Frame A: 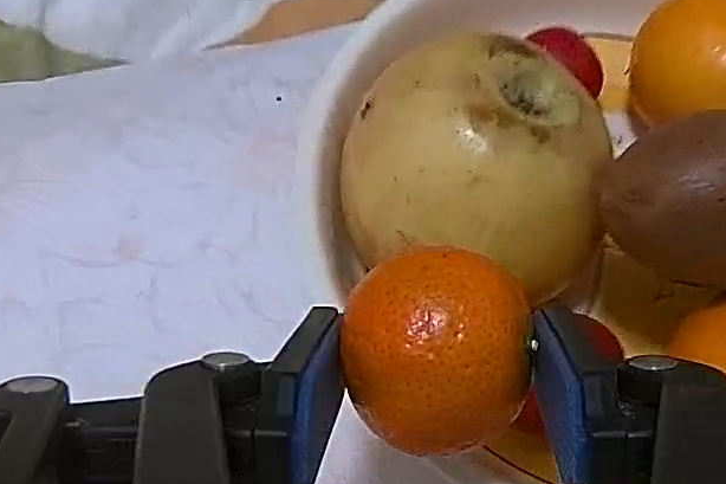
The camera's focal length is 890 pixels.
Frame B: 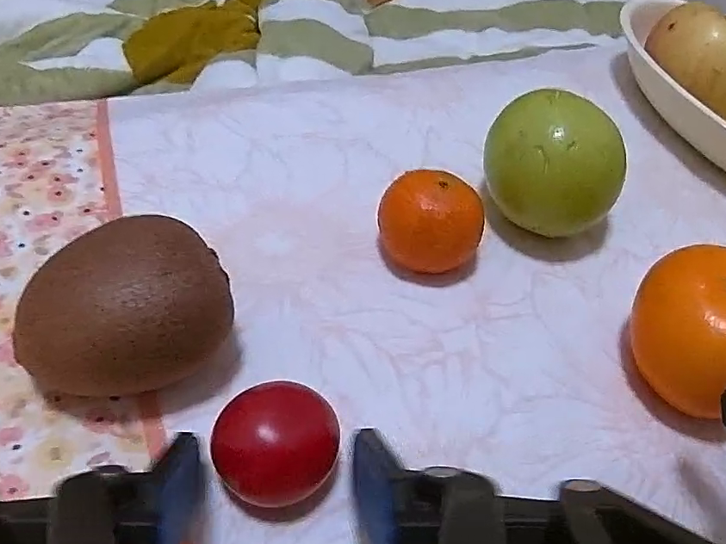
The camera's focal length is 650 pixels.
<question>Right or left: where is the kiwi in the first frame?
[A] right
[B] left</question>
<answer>A</answer>
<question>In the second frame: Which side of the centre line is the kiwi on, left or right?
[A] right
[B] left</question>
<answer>B</answer>
